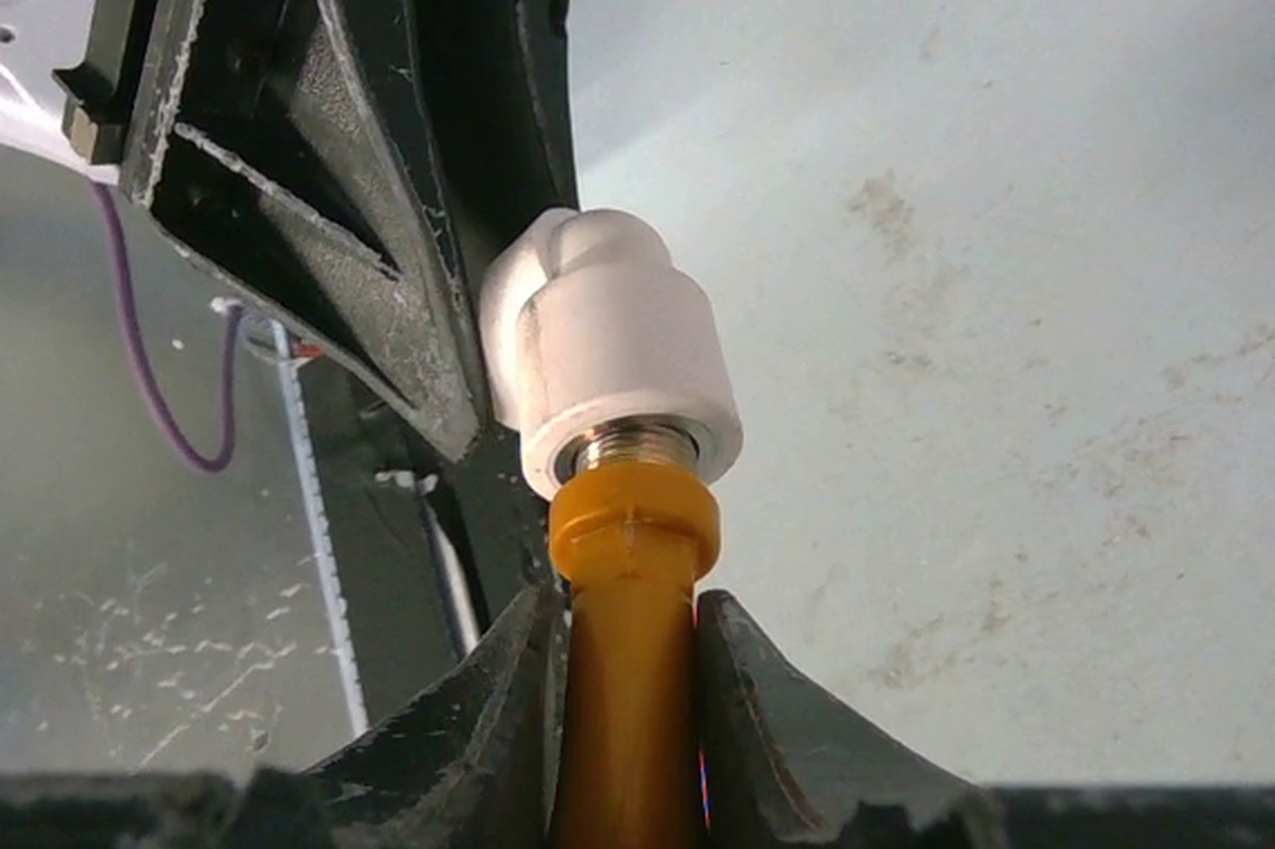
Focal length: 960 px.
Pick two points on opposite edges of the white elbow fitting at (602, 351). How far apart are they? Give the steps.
Physical span ≈ 4.3 cm
Endpoints: (489, 371), (716, 331)
Apparent span = √((716 − 489)² + (371 − 331)²) = 230 px
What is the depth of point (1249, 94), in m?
0.32
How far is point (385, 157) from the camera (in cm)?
16.5
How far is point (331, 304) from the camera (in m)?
0.19
